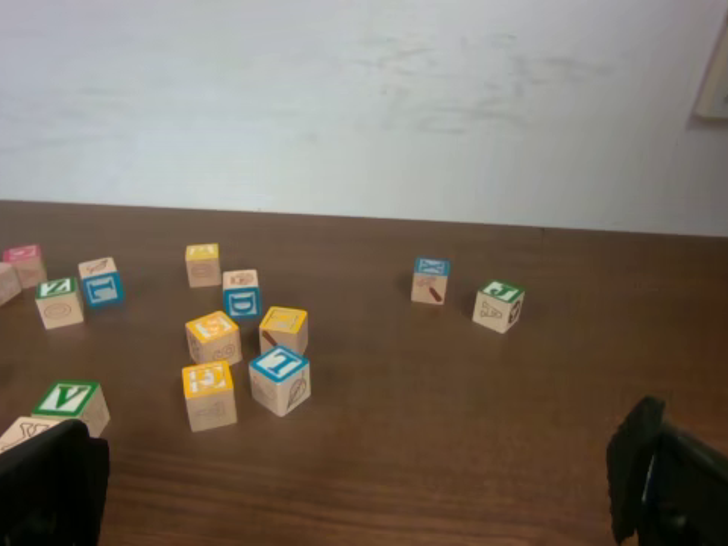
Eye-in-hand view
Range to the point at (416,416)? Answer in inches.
It's 13.3 in away.
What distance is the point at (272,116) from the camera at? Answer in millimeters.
It's about 576 mm away.
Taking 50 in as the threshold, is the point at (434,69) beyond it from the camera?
no
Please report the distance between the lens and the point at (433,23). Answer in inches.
20.6 in, roughly.
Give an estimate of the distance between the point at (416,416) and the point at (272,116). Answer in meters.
Close to 0.397 m.
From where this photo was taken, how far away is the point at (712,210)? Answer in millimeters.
Roughly 613 mm.
